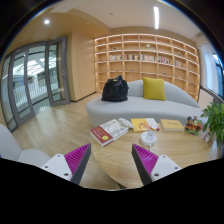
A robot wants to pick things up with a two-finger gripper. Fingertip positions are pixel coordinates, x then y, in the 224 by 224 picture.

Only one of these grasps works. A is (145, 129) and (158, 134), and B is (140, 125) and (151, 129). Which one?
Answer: A

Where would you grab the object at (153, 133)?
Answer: [[145, 129], [158, 134]]

